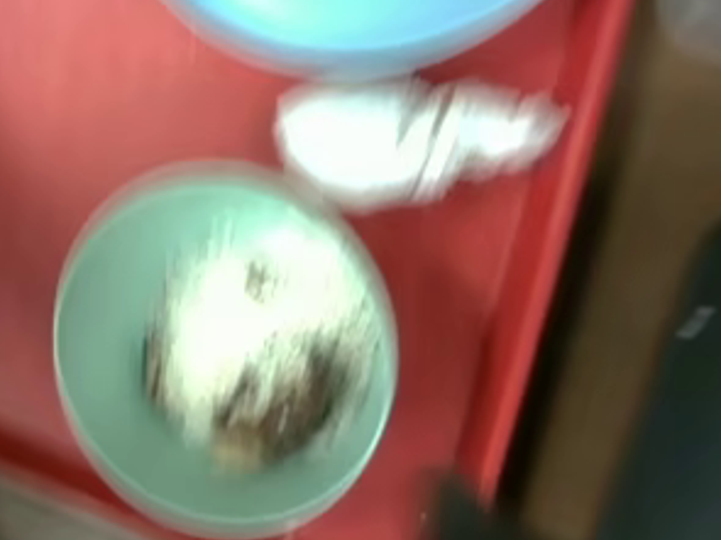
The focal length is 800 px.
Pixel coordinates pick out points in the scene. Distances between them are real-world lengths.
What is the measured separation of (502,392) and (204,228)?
0.12 metres

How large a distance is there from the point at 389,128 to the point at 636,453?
133 millimetres

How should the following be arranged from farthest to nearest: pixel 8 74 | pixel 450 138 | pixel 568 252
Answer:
pixel 8 74, pixel 568 252, pixel 450 138

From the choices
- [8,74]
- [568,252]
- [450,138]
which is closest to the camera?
[450,138]

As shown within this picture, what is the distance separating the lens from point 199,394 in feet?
0.97

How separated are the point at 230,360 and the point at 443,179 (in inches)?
3.98

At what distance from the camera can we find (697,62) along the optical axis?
0.897ft

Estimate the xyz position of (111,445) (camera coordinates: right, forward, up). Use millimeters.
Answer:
(-89, 278, -64)

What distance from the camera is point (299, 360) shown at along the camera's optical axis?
289 millimetres

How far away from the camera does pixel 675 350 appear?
0.923 ft

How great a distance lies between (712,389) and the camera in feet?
0.92

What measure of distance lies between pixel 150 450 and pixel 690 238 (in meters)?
0.20

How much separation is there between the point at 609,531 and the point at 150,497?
0.15 meters

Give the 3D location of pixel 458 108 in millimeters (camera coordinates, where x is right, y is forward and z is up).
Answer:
(30, 262, 52)

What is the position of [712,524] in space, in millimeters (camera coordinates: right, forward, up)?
(108, 283, -79)

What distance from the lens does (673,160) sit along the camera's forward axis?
0.910 feet

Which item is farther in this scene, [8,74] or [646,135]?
[8,74]

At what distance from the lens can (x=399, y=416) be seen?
299mm

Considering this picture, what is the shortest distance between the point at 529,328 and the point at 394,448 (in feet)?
0.22

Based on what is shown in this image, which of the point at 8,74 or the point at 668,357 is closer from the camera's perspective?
the point at 668,357

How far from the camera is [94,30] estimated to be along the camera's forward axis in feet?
1.00

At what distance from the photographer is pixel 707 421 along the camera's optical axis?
28.1cm
